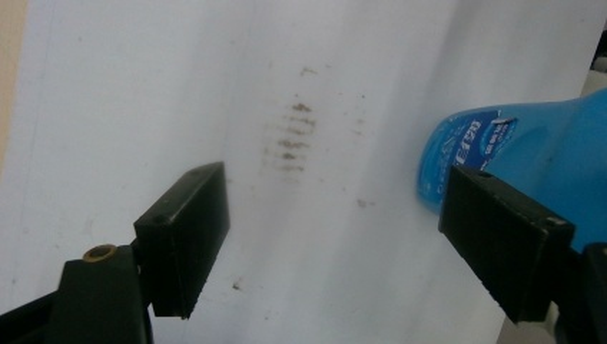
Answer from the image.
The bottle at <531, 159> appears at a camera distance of 0.14m.
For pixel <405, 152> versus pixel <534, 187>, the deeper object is pixel <405, 152>.
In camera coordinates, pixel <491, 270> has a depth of 0.08m.
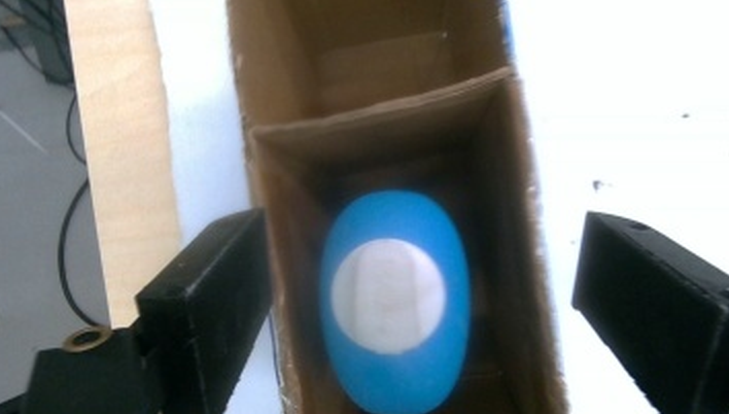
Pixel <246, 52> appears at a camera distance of 0.17m.
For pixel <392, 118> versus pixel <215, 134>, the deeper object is pixel <215, 134>.
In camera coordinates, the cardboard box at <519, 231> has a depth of 0.17m.
